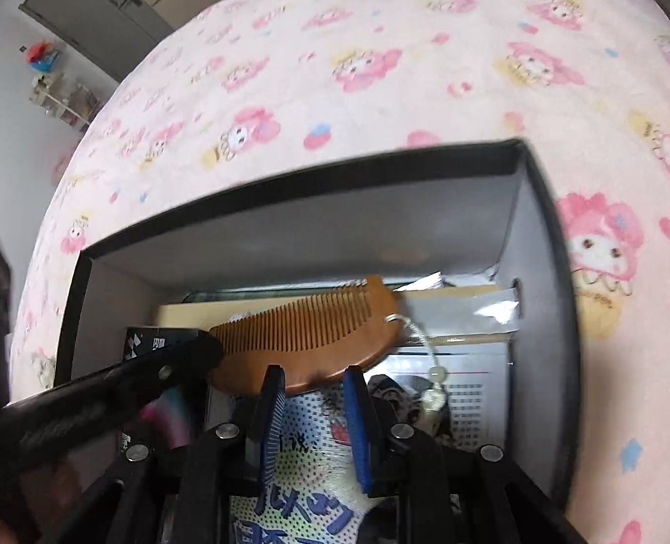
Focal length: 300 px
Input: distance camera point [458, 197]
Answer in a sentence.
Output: In camera coordinates, point [458, 197] has a depth of 10.7 centimeters.
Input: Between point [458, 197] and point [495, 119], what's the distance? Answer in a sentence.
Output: Between point [458, 197] and point [495, 119], the distance is 13.8 centimeters.
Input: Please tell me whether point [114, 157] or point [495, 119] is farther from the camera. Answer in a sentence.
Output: Comparing how far point [114, 157] and point [495, 119] are from the camera, the farther is point [114, 157].
